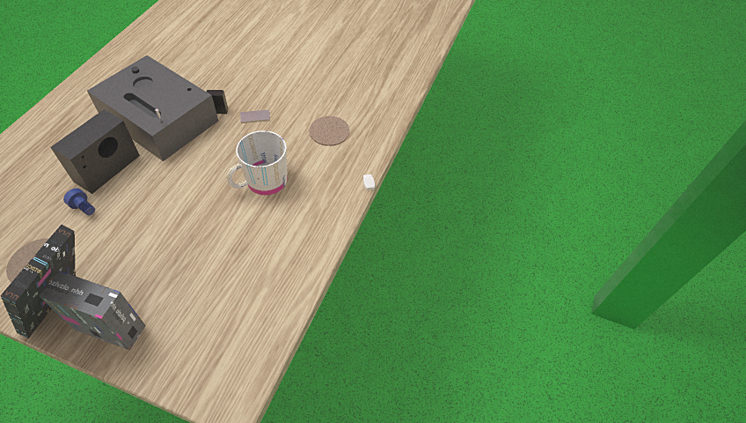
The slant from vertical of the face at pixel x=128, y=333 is 0 degrees.
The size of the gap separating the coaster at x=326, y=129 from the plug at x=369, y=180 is 0.11 m.
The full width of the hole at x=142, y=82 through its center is 0.04 m.
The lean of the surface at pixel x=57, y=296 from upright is 89 degrees.
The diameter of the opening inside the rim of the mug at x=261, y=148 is 0.09 m.
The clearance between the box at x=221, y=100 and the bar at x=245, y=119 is 0.03 m.
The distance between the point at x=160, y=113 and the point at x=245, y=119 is 0.18 m.
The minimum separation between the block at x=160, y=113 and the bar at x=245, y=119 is 0.05 m.
